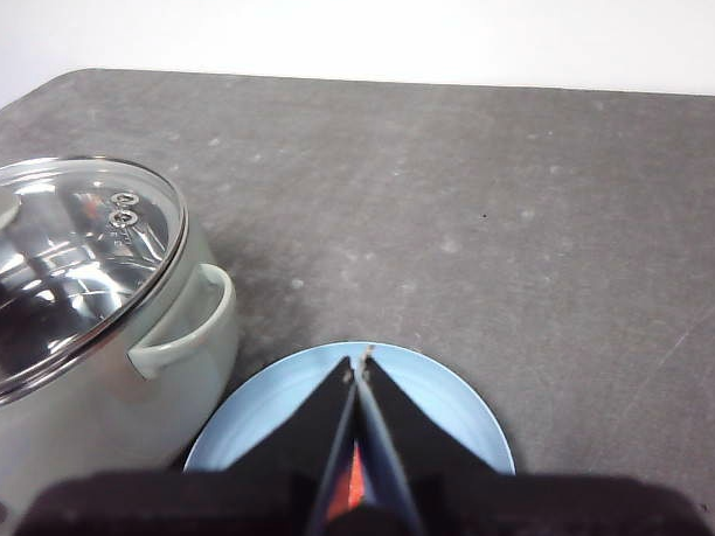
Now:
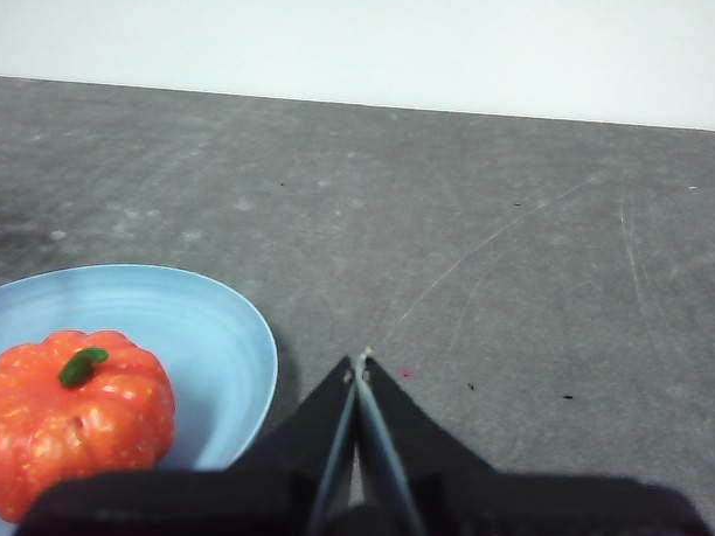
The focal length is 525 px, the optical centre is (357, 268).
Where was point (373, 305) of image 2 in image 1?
[594, 389]
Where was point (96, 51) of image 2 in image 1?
[292, 46]
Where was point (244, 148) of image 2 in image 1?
[442, 165]
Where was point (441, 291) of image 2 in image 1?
[667, 376]
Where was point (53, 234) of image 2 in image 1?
[293, 282]
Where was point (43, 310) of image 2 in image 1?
[306, 380]
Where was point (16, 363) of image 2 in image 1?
hidden
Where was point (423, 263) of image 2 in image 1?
[646, 334]
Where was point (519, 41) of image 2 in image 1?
out of view
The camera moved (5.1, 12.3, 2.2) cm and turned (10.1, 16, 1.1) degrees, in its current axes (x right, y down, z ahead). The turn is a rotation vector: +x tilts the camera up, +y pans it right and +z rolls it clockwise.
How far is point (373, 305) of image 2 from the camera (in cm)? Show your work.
Match in image 1: (594, 389)
Lens distortion: small
With the camera's turn undone = (594, 389) rotated by (-10.1, -16, -1.1) degrees = (444, 474)
Shift in y = 474 − 305 = 169 px
Pixels from centre = 474 − 268 = 206 px
Depth = (focal length × move down − pixels from centre × move ahead) / shift = (525 × 12.3 − 206 × 2.2) / 169 = (6457.5 − 453.2) / 169 = 6004.3 / 169 = 35.5 cm
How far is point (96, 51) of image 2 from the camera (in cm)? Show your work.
Match in image 1: (292, 46)
Lens distortion: small
With the camera's turn undone = (292, 46) rotated by (-10.1, -16, -1.1) degrees = (138, 139)
Shift in y = 139 − 51 = 88 px
Pixels from centre = 139 − 268 = -129 px
Depth = (focal length × move down − pixels from centre × move ahead) / shift = (525 × 12.3 − (-129) × 2.2) / 88 = (6457.5 − (-283.8)) / 88 = 6741.3 / 88 = 76.6 cm
